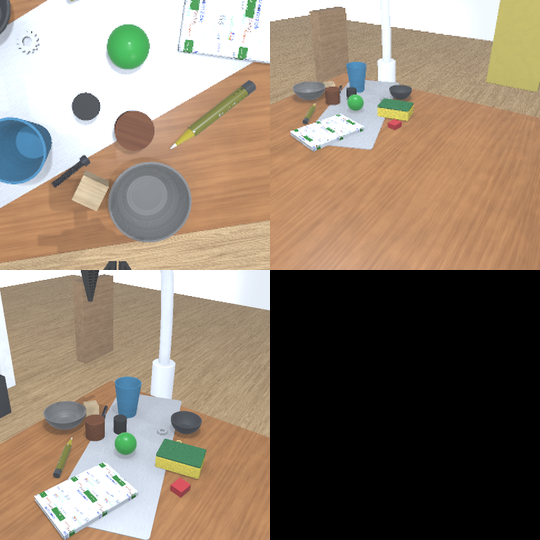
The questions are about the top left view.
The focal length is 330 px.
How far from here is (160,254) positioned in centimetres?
120.5

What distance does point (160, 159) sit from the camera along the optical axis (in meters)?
0.495

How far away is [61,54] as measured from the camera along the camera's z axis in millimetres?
470

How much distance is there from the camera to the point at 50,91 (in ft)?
1.551

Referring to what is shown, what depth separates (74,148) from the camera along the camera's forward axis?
0.482 m

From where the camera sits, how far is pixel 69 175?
0.474 meters

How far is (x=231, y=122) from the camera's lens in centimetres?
49.9

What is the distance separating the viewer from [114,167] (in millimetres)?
491
